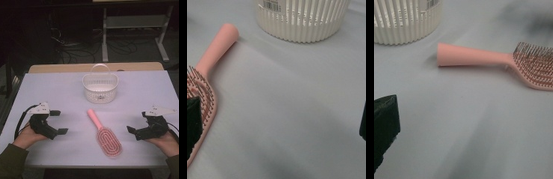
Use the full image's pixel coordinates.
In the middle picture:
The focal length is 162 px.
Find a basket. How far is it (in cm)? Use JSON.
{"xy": [302, 19], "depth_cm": 21.2}
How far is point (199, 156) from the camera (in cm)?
15.6
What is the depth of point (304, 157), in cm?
14.6
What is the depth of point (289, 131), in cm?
16.3
